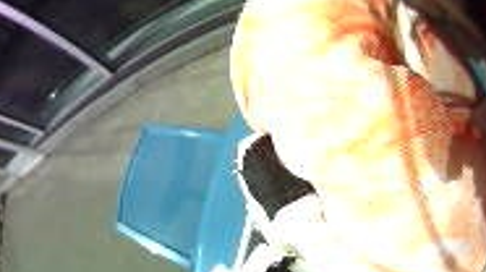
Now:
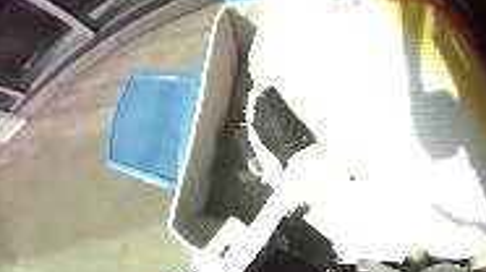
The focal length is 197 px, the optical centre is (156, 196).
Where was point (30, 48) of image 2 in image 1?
[49, 86]
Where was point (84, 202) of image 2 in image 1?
[96, 250]
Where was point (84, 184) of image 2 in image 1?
[97, 231]
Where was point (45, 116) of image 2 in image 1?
[63, 155]
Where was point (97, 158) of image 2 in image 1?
[111, 204]
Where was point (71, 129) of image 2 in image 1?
[87, 171]
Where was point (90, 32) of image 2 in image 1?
[107, 73]
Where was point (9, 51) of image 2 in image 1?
[28, 87]
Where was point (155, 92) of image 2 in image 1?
[168, 146]
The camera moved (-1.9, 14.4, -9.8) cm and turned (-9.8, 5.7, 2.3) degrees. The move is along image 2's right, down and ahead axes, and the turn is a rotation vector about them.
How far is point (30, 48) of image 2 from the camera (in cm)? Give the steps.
In image 1: (49, 86)
Lens distortion: too large to triangulate
Estimated depth: about 132.9 cm
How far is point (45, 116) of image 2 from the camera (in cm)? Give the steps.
In image 1: (63, 155)
Lens distortion: too large to triangulate
Estimated depth: about 198.3 cm
